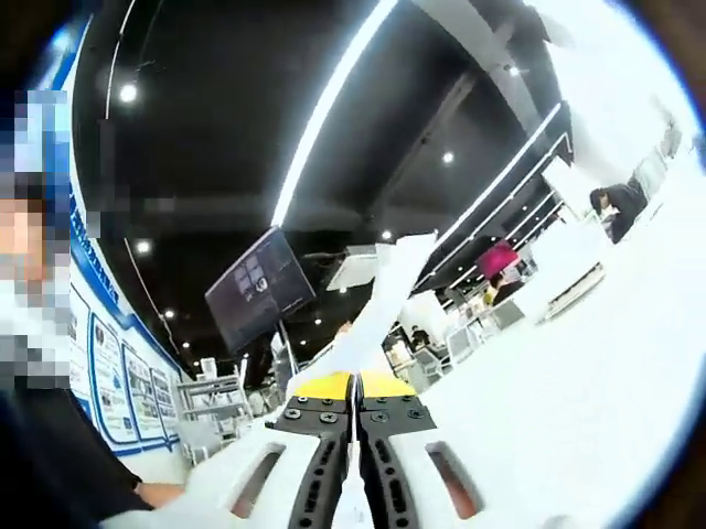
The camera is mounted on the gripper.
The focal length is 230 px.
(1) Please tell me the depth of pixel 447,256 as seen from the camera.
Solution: approx. 5.31 m
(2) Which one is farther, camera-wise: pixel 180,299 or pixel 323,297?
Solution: pixel 323,297
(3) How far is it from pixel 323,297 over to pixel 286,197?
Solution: approx. 2.77 m
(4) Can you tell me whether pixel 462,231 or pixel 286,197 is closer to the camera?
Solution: pixel 286,197
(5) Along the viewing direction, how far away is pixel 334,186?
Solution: approx. 2.71 m
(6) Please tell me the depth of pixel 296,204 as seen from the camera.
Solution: approx. 2.70 m
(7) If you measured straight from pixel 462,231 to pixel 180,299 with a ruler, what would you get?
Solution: approx. 5.60 m
